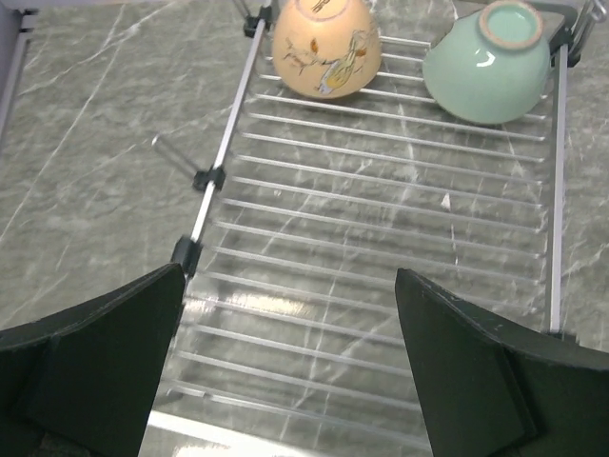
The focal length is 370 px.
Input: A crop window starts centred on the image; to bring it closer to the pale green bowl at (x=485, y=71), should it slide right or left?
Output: right
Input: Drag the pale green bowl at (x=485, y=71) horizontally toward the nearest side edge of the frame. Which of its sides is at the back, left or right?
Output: left
